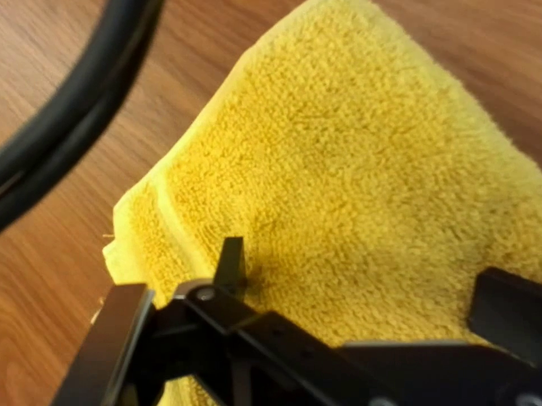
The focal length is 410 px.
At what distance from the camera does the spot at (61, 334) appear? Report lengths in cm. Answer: Roughly 24.0 cm
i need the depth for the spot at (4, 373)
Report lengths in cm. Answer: Roughly 25.9 cm
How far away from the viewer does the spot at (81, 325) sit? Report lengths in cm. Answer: Roughly 23.4 cm
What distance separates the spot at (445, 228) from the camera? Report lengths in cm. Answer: Roughly 14.3 cm
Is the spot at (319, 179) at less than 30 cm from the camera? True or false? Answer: True
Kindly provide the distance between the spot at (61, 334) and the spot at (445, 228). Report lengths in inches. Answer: Roughly 8.5 in
